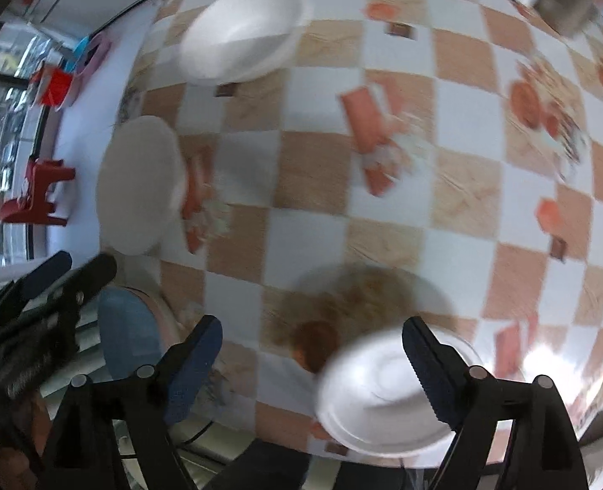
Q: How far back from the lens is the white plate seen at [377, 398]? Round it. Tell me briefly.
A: I'd estimate 18 cm.
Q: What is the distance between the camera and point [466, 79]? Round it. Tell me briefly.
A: Maybe 13 cm.
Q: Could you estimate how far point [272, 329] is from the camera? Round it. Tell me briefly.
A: Point [272, 329] sits about 20 cm away.
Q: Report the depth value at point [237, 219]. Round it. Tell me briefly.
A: The depth is 20 cm.
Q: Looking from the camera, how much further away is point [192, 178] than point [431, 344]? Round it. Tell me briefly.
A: By about 12 cm.
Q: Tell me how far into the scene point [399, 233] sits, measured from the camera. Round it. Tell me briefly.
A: 16 cm, roughly.
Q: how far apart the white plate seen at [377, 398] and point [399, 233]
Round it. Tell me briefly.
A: ~13 cm
